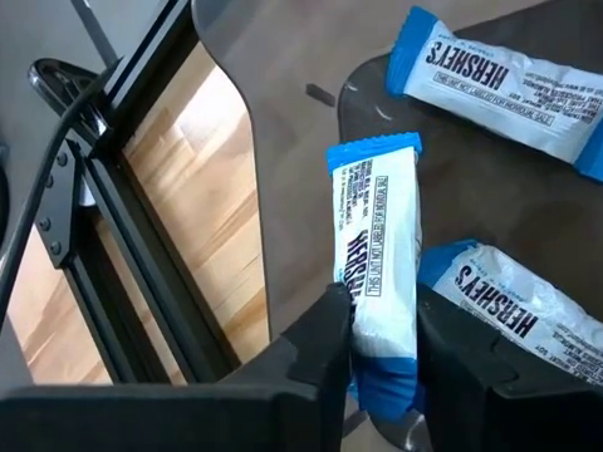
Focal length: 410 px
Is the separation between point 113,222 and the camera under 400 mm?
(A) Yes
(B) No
A
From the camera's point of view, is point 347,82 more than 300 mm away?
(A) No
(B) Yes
A
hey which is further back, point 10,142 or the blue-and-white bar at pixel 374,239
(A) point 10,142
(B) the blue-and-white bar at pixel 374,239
A
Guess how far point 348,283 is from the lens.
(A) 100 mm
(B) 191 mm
A
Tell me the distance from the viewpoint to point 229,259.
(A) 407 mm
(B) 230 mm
B
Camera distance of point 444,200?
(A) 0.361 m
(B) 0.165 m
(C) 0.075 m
B
